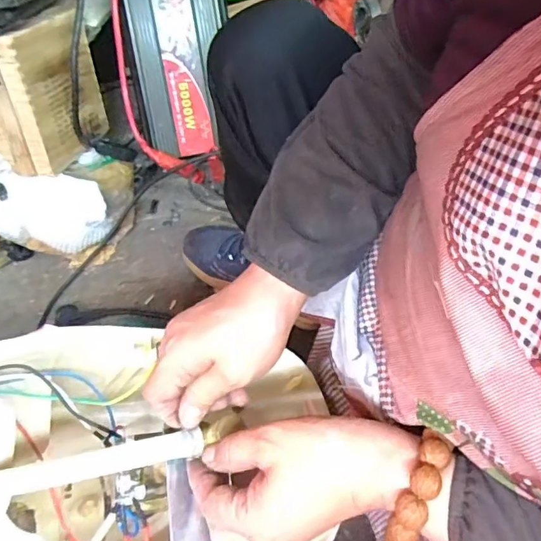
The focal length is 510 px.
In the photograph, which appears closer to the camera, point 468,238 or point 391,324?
point 468,238

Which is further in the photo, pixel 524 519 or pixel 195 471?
pixel 195 471

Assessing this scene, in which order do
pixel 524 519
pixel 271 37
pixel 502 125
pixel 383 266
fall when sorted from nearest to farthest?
1. pixel 502 125
2. pixel 524 519
3. pixel 383 266
4. pixel 271 37

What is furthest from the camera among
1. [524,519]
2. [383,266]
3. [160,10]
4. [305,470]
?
[160,10]

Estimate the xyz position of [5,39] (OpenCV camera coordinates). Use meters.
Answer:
(-0.362, -0.318, 0.692)

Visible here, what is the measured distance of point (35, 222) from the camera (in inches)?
33.17

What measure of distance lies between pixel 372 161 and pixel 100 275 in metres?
0.650

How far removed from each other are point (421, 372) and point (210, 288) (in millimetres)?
611

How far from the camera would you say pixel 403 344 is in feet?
1.053

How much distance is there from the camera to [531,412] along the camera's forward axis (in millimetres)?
218

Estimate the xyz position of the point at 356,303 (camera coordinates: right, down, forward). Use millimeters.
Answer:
(74, 27, 435)

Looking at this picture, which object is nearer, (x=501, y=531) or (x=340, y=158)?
(x=501, y=531)

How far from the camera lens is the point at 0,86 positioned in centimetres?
74.1

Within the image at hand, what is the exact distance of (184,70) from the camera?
33.25 inches

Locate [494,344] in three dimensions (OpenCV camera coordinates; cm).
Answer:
(10.2, 3.3, 23.0)

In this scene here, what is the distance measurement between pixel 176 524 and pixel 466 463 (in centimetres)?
21.0

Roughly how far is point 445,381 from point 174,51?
0.742 m

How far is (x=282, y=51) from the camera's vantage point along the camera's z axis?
0.440 metres

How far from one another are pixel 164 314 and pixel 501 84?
2.487 feet

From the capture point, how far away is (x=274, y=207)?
0.376 m

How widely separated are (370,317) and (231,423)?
0.137 m

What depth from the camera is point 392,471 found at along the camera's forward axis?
12.44 inches

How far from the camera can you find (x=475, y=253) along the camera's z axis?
21.3 cm
